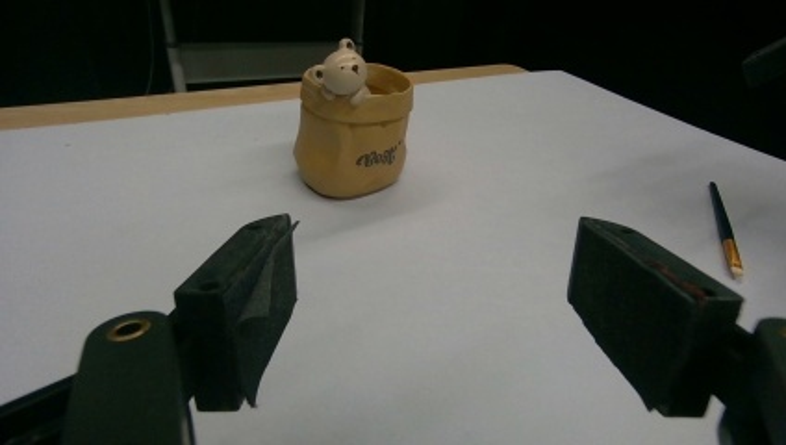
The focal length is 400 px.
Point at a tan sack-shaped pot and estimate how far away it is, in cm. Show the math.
Pixel: (351, 143)
Opposite edges: (300, 124), (405, 136)
Apparent size = sqrt((405 - 300)^2 + (136 - 124)^2) = 106 px
Physical size ≈ 7.5 cm
Distance = focal length * physical size / apparent size = 400 * 7.5 / 106 = 28.3 cm
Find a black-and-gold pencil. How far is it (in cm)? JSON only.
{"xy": [722, 217], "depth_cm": 33.5}
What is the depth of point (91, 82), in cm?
131.8
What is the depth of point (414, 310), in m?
0.222
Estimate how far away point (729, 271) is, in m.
0.289
